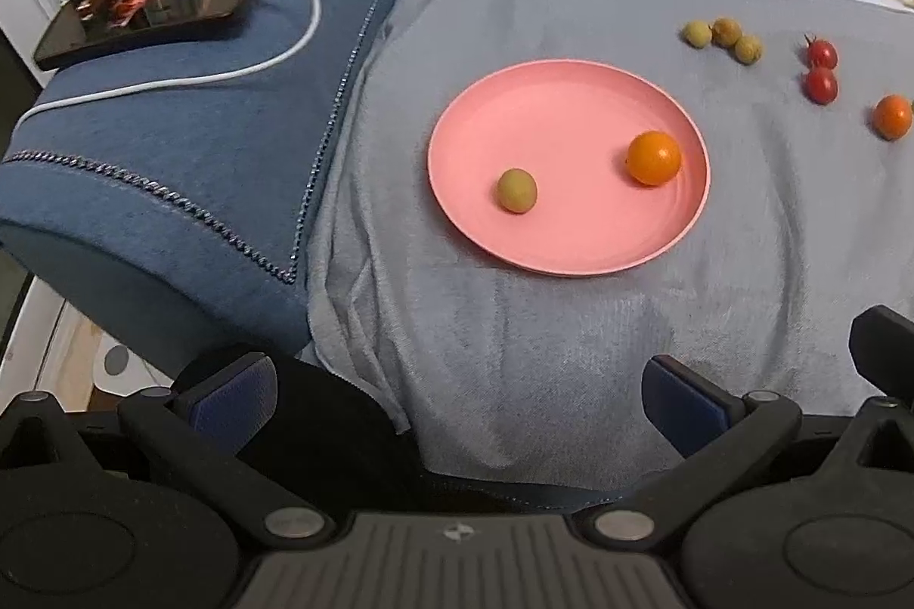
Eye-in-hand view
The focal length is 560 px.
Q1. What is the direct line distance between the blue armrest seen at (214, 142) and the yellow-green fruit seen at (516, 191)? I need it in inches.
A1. 7.7

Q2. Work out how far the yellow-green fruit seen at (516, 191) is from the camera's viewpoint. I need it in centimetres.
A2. 37.7

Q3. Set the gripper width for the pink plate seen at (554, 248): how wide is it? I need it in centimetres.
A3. 20.0

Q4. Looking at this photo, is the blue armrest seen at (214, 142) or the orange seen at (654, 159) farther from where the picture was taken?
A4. orange

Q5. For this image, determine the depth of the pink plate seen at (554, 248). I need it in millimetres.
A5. 369

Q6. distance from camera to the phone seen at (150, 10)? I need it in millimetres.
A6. 303

